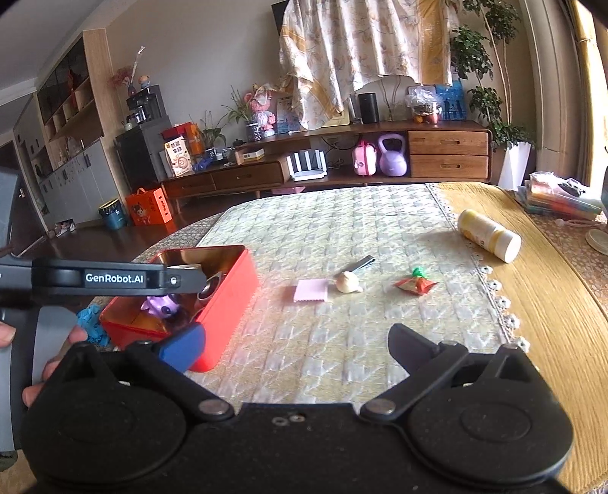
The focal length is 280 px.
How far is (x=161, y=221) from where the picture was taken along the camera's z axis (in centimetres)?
225.1

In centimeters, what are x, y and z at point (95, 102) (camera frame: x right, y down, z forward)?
(-206.4, -160.2, 199.1)

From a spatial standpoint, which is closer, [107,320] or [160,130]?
[107,320]

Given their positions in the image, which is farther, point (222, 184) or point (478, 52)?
point (222, 184)

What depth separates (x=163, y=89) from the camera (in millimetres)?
2048

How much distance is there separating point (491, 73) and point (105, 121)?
329.8 cm

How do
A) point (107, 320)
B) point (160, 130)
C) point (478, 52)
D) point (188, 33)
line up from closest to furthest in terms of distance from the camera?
point (107, 320), point (478, 52), point (188, 33), point (160, 130)

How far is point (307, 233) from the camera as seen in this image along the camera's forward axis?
0.533 m

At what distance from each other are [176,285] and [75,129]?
385.8cm

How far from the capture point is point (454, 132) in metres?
1.326

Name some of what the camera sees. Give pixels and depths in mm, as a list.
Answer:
- red tin box (231, 288): 349 mm

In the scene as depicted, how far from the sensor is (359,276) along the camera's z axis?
0.392 m

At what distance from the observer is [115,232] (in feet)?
8.060

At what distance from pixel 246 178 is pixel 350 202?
4.900ft

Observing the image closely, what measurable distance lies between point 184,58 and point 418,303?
2.572m

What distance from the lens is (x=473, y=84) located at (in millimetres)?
1286

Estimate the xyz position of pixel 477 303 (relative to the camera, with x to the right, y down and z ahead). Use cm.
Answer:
(22.0, 5.5, 29.4)

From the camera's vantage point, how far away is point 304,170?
6.418 ft
